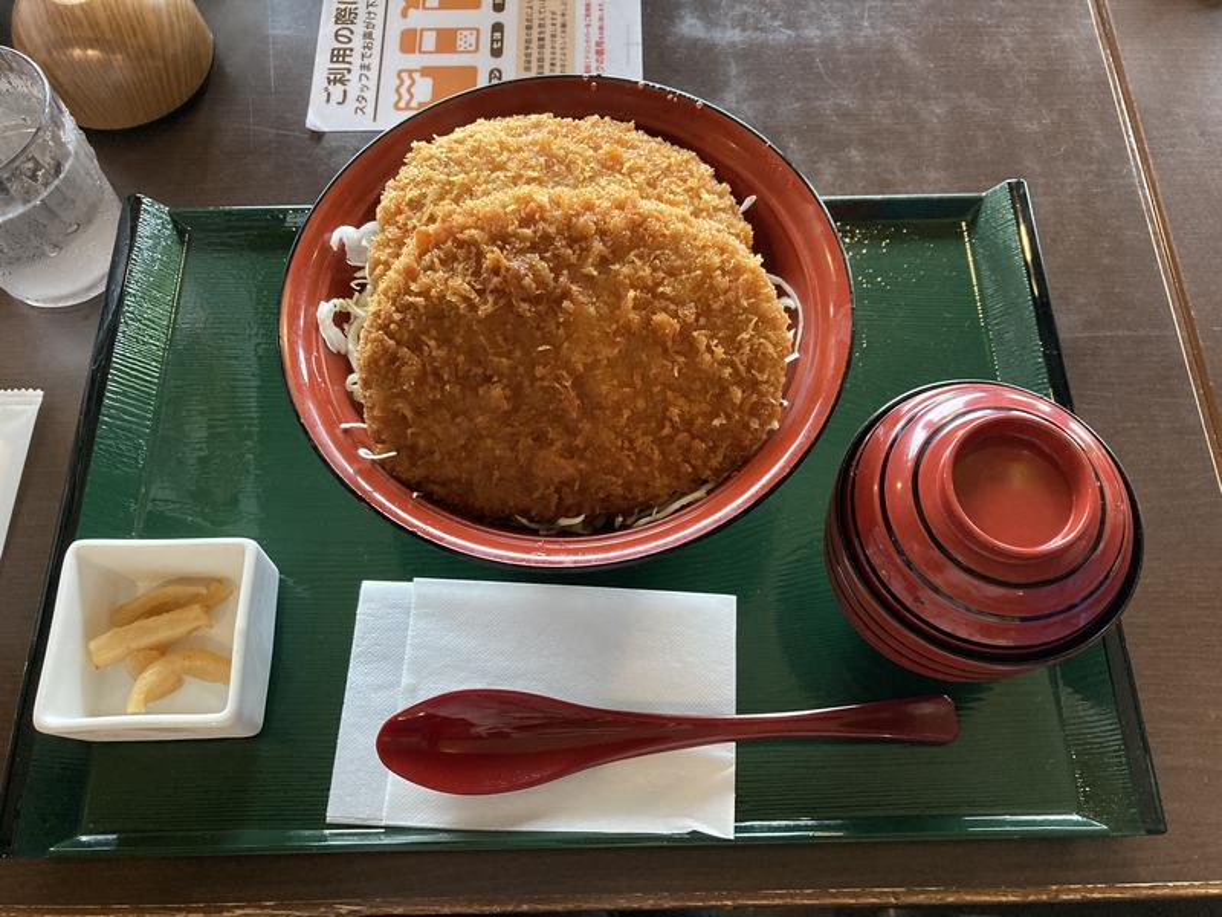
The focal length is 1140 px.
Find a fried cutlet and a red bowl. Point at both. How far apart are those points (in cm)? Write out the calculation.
Fried cutlet: pixel (572, 356), depth ≈ 40.5 cm
Red bowl: pixel (779, 246), depth ≈ 45.3 cm
Gap across the image ≈ 9.4 cm
Depth gap = 45.3 - 40.5 = 4.8 cm
Straight-line distance = √(gap across the image² + depth gap²) = √(9.4² + 4.8²) = 10.6 cm
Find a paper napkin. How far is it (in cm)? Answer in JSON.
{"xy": [553, 665], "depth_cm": 42.1}
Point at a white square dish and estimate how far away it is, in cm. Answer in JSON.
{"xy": [110, 685], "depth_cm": 41.8}
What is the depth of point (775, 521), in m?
0.460
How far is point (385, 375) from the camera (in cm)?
41.1
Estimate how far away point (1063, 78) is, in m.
0.589
